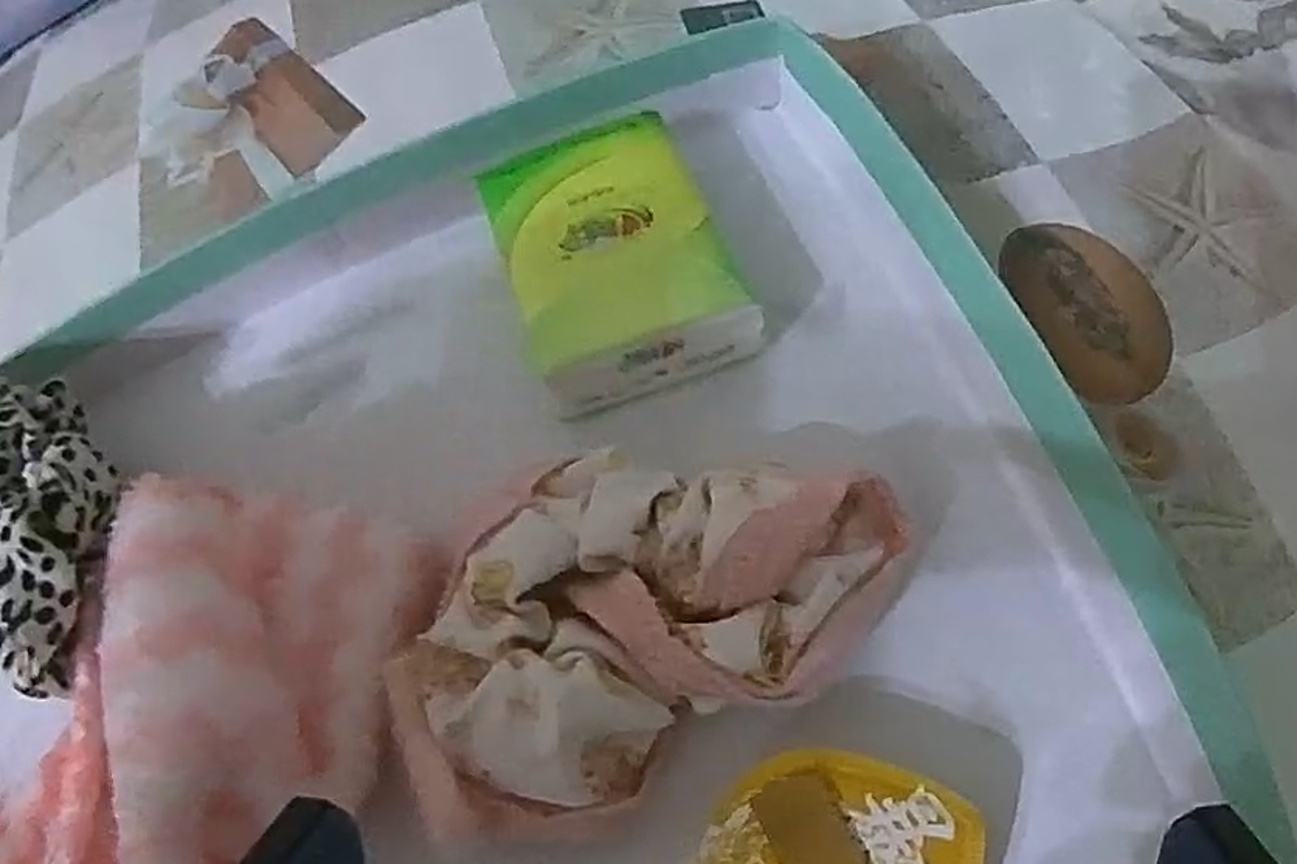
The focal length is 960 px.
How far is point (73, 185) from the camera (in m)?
0.254
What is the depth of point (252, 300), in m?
0.221
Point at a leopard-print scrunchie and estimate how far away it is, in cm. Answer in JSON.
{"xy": [31, 487], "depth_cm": 16.1}
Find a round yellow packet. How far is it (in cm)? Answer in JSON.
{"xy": [919, 838], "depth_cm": 16.1}
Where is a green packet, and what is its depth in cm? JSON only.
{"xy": [626, 284], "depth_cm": 19.4}
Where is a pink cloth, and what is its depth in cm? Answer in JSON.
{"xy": [238, 649], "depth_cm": 14.7}
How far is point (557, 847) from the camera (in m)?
0.178
